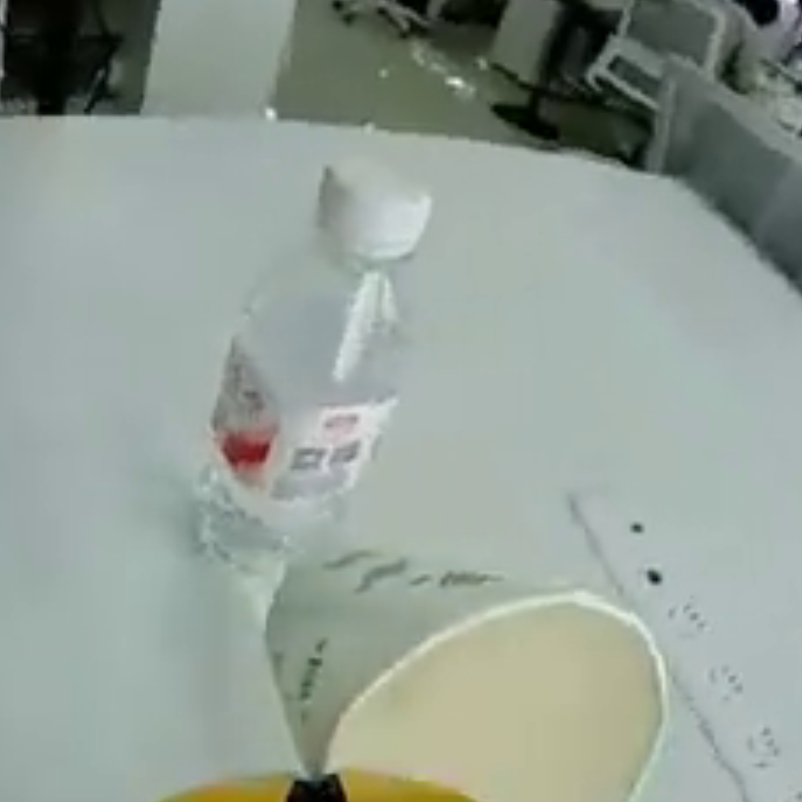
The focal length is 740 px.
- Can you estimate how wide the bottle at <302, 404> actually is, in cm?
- 5.8 centimetres
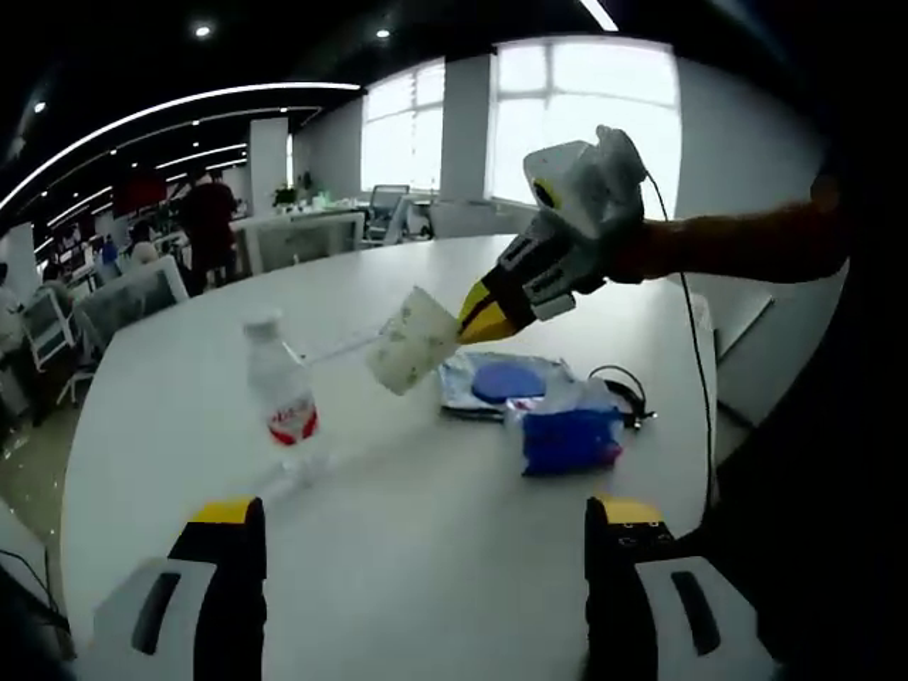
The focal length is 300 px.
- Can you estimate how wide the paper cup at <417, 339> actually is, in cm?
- 6.0 centimetres
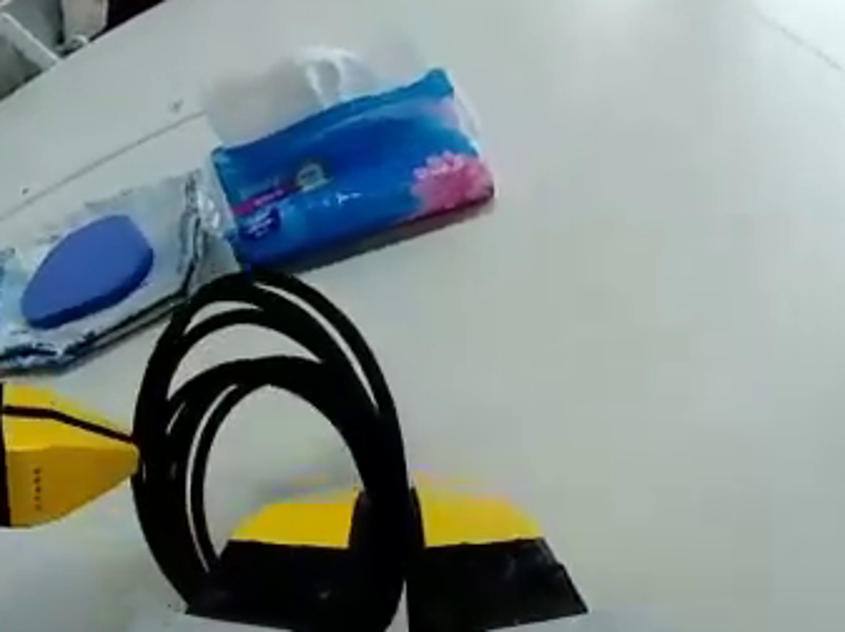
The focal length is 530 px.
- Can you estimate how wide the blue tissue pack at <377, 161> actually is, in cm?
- 7.1 centimetres
